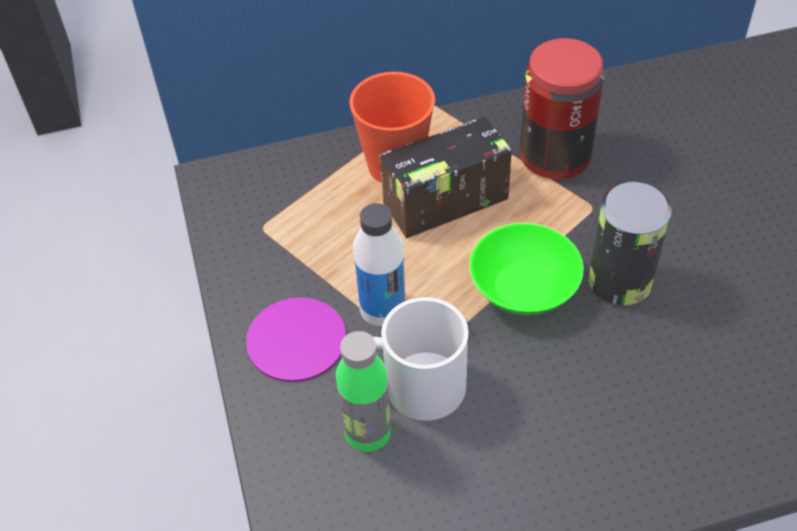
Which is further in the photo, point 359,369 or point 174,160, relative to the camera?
point 174,160

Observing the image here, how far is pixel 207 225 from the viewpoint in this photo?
3.784 feet

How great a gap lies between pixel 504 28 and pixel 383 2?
0.720ft

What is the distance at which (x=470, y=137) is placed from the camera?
1.11 meters

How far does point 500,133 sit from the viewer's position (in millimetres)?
1228

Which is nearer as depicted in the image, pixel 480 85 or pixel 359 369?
pixel 359 369

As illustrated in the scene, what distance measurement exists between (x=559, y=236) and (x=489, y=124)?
0.15m

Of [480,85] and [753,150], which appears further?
[480,85]

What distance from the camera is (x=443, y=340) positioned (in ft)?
3.31

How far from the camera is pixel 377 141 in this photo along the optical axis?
3.662ft

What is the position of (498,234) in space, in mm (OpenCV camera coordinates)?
(105, -33, 1089)

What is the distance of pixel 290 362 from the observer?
1.03 meters

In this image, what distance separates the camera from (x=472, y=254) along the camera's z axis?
1.07 m

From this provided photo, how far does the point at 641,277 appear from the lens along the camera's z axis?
3.368 feet

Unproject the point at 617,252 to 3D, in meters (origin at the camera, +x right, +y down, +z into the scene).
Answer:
(0.211, -0.012, 1.001)

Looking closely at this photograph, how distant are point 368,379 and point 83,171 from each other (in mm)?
1676

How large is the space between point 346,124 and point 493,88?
0.26 metres

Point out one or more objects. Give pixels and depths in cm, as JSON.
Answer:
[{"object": "cup", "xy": [390, 110], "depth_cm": 118.3}, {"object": "jar", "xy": [560, 108], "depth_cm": 108.7}]
